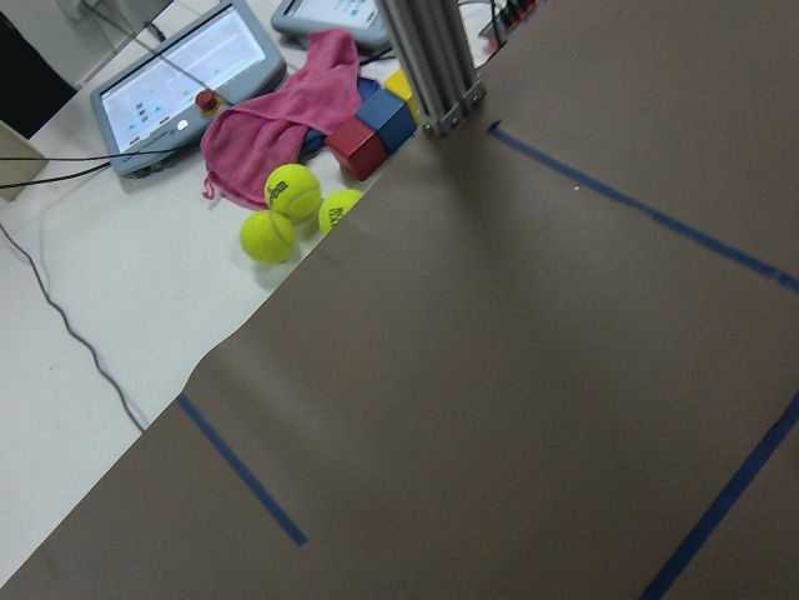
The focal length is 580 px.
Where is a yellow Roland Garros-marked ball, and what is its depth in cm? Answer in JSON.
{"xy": [333, 205], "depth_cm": 65.8}
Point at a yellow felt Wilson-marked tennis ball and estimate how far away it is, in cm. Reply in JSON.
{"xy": [292, 193], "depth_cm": 68.0}
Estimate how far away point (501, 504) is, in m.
0.428
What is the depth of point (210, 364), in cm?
55.7
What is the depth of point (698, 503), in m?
0.391
